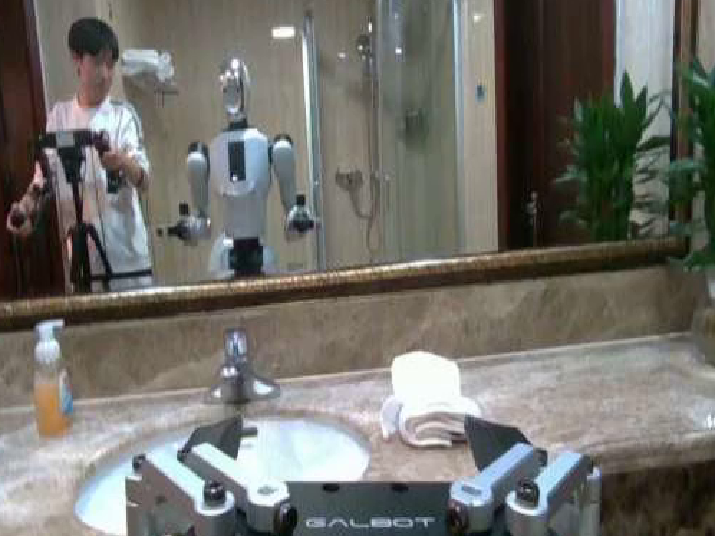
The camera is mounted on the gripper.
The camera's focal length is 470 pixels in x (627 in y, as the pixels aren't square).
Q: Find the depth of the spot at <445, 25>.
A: About 282.1 centimetres.
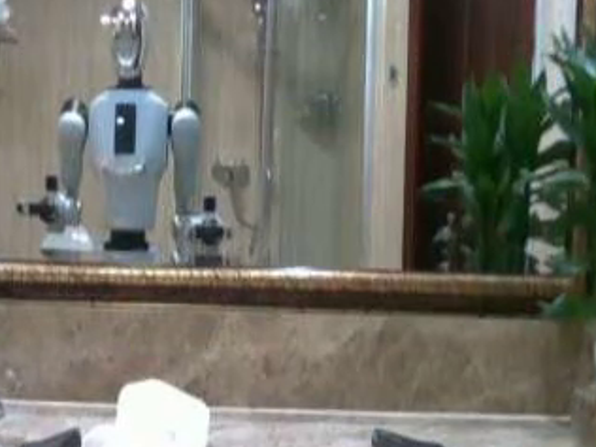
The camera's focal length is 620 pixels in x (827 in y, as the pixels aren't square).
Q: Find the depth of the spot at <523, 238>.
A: About 123.9 centimetres.
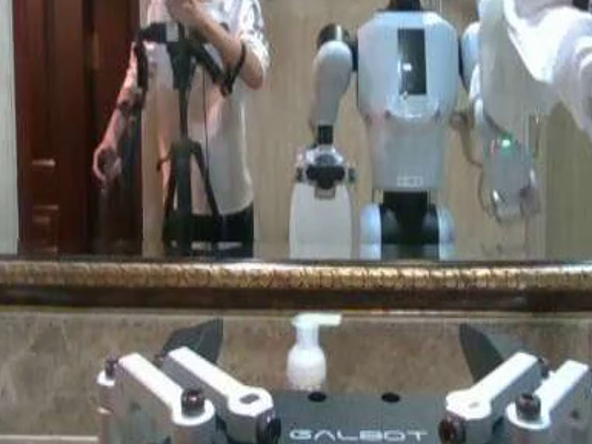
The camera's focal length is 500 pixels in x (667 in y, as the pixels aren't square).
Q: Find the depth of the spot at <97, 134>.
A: About 203.3 centimetres.
